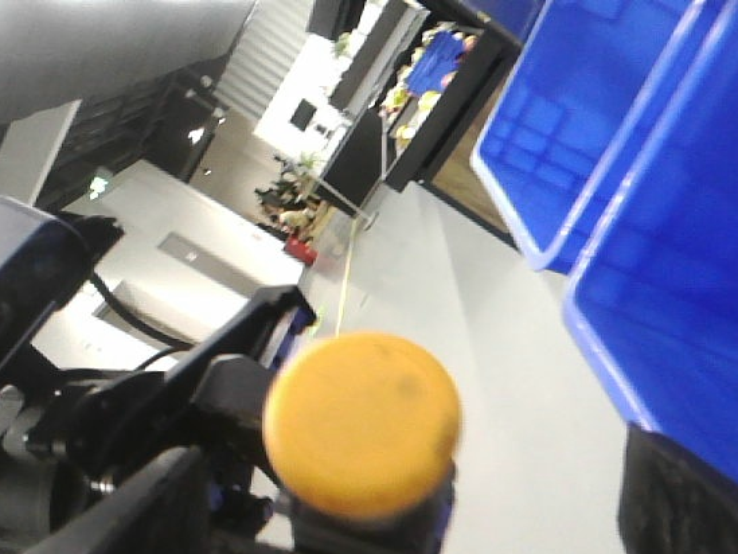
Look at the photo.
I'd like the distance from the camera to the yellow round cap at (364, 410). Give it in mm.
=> About 124 mm
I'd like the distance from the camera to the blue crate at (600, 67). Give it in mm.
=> About 813 mm
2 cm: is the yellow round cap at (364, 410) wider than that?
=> Yes
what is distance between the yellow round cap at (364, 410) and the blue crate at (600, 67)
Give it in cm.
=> About 79.7 cm
